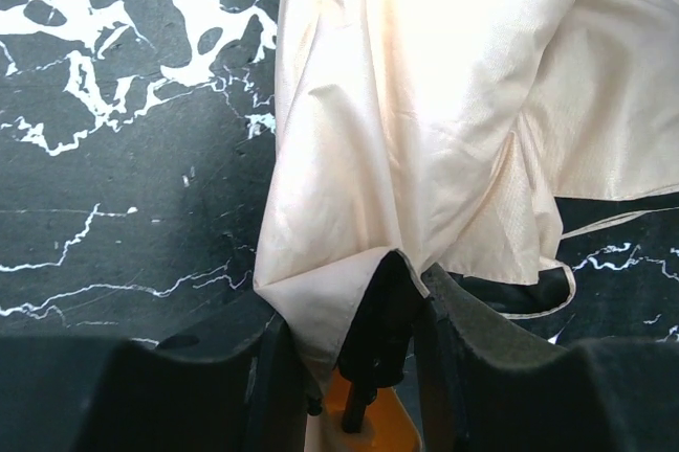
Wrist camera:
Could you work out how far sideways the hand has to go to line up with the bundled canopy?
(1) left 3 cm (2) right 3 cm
(2)

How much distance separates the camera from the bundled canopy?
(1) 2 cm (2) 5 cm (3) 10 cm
(3)

